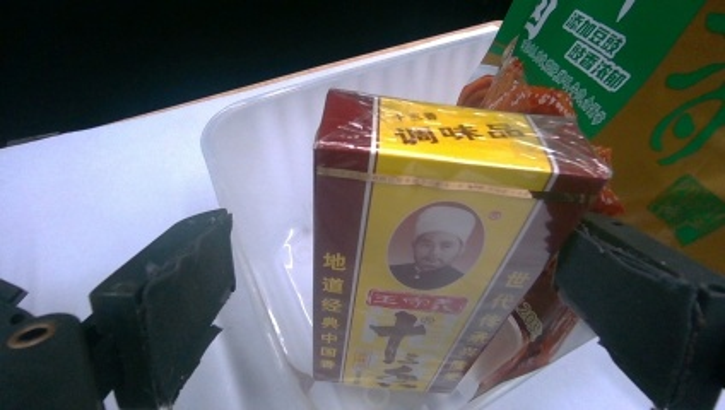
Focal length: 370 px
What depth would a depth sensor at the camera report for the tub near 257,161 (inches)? About 7 inches
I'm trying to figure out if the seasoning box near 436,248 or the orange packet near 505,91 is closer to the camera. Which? The seasoning box
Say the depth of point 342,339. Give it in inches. About 5 inches
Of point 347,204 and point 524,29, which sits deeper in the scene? Point 524,29
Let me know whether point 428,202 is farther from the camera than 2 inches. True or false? True
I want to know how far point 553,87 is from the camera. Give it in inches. About 5 inches
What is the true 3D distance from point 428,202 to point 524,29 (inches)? About 5 inches
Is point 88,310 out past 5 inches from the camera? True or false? True
